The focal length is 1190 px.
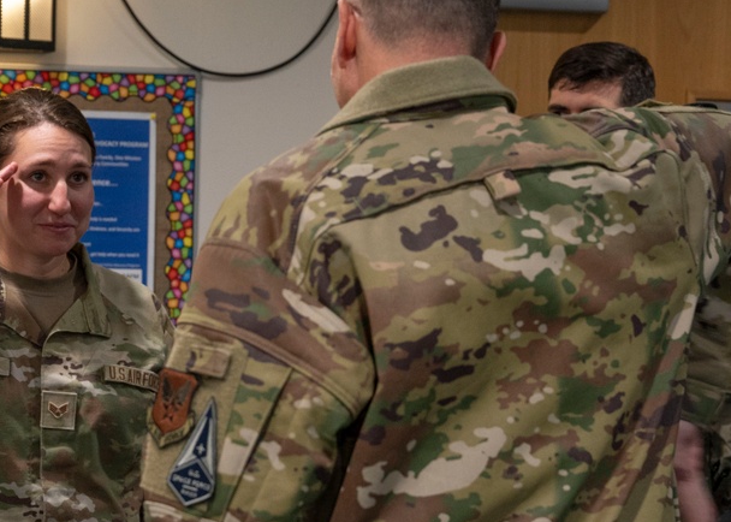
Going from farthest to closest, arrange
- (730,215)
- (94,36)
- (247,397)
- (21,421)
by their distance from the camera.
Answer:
1. (94,36)
2. (21,421)
3. (730,215)
4. (247,397)

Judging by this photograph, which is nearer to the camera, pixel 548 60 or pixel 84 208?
pixel 84 208

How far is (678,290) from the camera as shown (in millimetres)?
1229

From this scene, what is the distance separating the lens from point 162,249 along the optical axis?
2989 mm

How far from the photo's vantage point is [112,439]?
1.99m

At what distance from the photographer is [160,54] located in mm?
3007

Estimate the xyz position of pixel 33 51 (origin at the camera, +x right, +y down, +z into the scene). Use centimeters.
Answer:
(-83, -52, 291)

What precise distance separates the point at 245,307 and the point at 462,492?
0.89ft

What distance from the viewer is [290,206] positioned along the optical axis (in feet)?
3.76

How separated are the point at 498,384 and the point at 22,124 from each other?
123 centimetres

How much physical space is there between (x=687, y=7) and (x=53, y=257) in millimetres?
2043

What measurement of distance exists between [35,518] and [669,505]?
1.09 meters

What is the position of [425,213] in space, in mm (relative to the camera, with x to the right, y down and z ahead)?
(56, -45, 1131)

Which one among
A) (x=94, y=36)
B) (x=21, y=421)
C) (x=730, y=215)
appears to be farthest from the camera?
(x=94, y=36)

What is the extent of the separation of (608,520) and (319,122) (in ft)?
6.75

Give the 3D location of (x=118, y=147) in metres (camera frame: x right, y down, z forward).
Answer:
(-0.63, -0.29, 2.97)

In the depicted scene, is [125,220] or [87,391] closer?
[87,391]

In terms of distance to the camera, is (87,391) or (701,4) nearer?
(87,391)

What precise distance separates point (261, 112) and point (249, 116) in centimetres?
3

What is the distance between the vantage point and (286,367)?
1.09 meters

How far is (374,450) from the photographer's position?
1.11 m

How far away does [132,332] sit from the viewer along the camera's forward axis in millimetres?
2085

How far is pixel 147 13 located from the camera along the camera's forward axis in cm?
300
